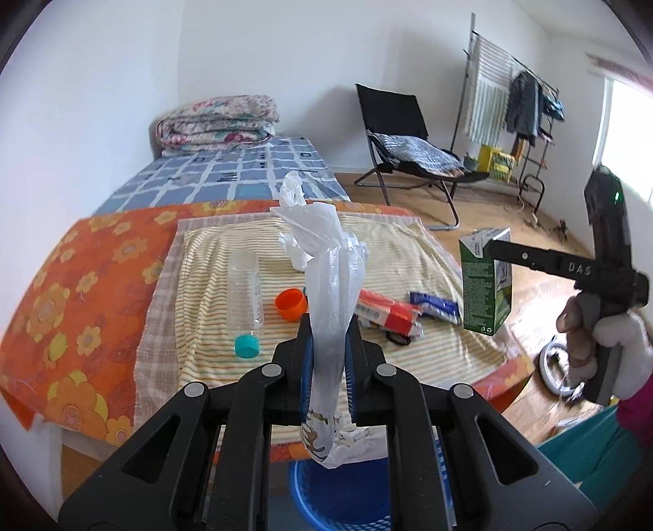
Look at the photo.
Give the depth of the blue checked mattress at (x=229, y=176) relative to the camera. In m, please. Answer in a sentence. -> The camera is 0.917 m from the blue checked mattress at (x=229, y=176).
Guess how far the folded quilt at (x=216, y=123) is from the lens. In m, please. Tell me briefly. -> Approximately 1.172 m.
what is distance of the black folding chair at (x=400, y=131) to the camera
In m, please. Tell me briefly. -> About 1.524 m.
